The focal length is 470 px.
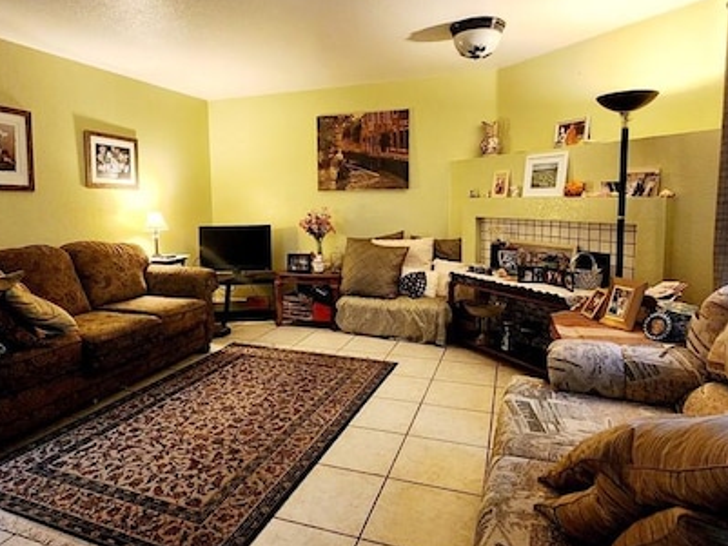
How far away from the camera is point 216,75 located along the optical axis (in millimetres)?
4077

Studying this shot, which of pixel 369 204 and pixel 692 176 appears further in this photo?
pixel 369 204

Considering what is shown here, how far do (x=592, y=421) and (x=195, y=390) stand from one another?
2.28 meters

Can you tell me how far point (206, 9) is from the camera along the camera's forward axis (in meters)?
2.66

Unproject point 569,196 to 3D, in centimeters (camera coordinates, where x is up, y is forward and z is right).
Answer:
(56, 345, 146)

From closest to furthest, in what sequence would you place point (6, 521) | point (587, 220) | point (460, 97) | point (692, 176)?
1. point (6, 521)
2. point (692, 176)
3. point (587, 220)
4. point (460, 97)

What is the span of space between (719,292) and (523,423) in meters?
1.03

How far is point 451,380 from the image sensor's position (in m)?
3.32

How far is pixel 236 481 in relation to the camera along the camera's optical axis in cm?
208

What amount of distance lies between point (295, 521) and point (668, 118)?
3.15 m

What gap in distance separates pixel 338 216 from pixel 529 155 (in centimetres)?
198

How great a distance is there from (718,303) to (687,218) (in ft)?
3.49

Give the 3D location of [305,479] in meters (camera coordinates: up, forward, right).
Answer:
(-0.90, 2.13, -0.27)

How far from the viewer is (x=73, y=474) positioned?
6.86ft

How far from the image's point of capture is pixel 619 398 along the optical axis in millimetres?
1982

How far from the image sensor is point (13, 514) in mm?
1832

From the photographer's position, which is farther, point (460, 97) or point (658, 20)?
point (460, 97)

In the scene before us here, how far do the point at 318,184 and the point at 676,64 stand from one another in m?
3.10

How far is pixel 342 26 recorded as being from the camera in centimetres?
300

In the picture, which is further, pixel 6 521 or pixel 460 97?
pixel 460 97

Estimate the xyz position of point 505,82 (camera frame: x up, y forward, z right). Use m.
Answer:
(1.70, 4.15, 1.24)

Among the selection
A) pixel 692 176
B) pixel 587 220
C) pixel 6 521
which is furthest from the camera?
pixel 587 220

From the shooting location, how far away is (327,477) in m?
2.14
